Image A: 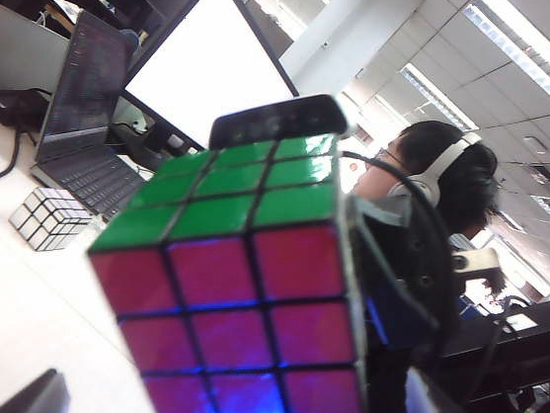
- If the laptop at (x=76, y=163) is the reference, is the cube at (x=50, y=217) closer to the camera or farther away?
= closer
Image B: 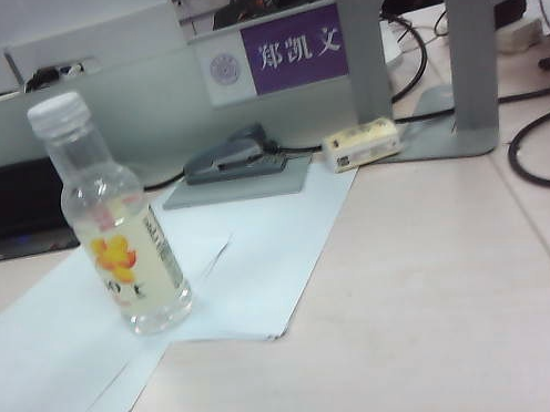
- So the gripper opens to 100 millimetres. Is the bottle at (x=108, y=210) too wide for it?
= nope
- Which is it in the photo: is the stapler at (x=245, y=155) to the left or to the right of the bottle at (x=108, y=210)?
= right
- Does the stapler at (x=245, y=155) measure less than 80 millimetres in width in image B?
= yep
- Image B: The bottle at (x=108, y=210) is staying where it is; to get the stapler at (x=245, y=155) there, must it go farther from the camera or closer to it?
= closer
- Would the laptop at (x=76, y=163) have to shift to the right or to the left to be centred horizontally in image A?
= right
